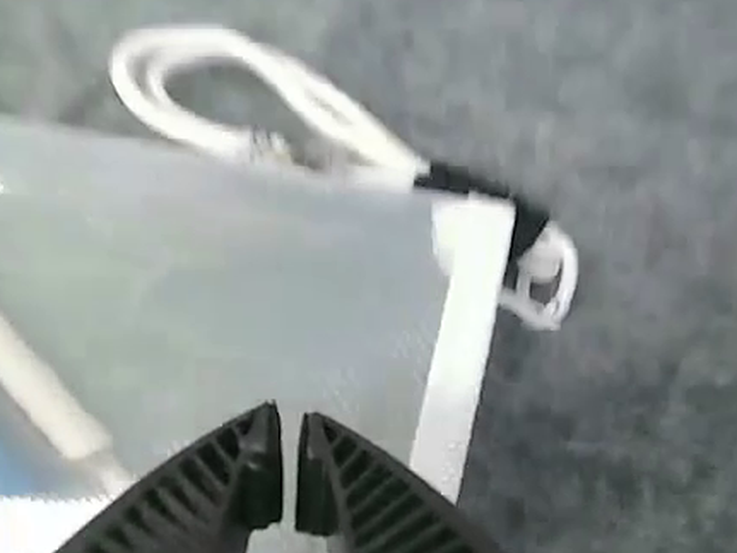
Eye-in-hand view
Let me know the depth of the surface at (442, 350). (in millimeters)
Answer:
About 175mm.
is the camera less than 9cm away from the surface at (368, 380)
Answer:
No.
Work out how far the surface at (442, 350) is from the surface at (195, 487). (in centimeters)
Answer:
About 8.0cm.
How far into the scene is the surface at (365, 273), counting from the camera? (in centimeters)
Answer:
About 19.9cm.
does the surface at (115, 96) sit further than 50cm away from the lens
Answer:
No.
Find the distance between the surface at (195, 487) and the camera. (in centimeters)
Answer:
About 10.9cm.
